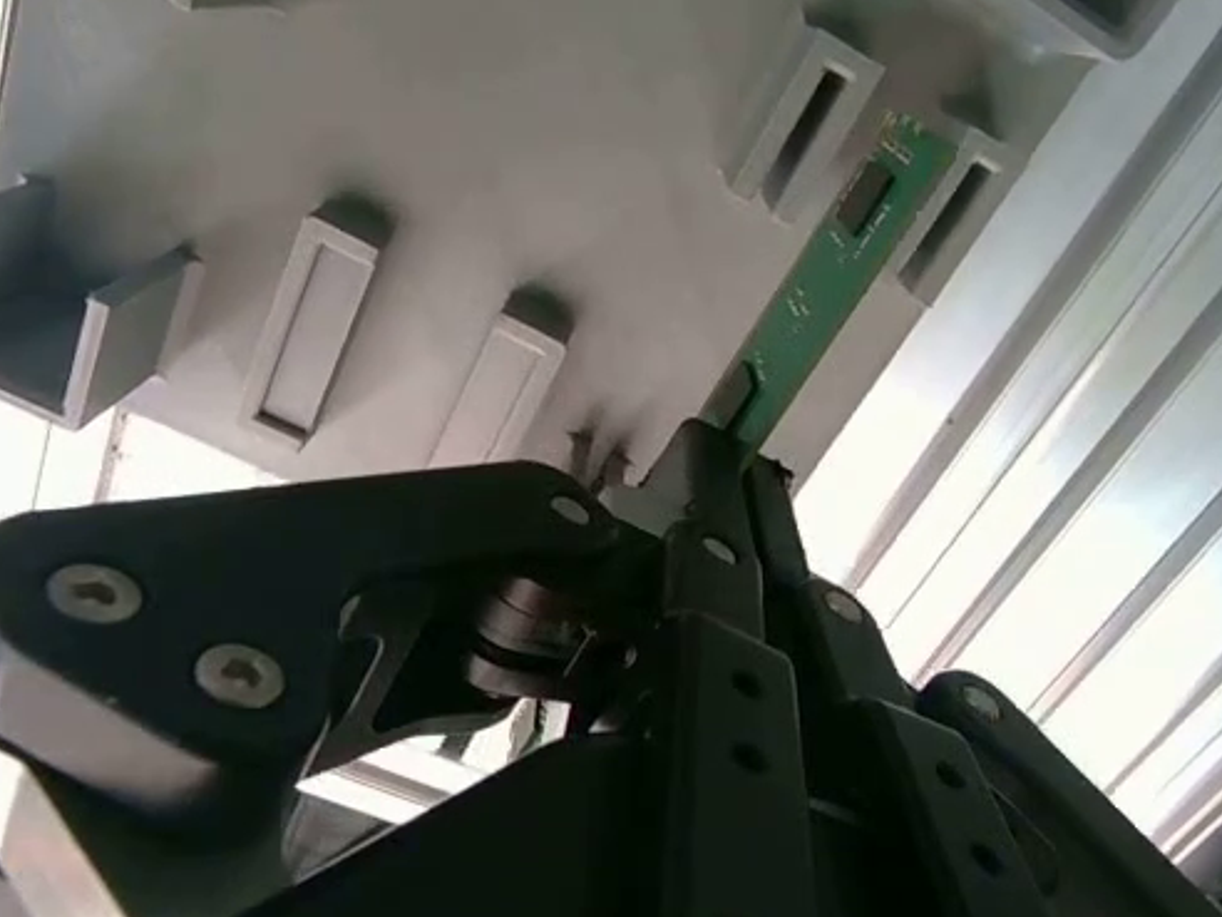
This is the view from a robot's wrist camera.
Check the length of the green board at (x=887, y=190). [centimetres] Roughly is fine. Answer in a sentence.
The physical length of the green board at (x=887, y=190) comes to roughly 5 centimetres.

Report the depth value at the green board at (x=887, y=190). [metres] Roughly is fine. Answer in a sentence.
Seen from the camera, the green board at (x=887, y=190) lies at a depth of 0.15 metres.

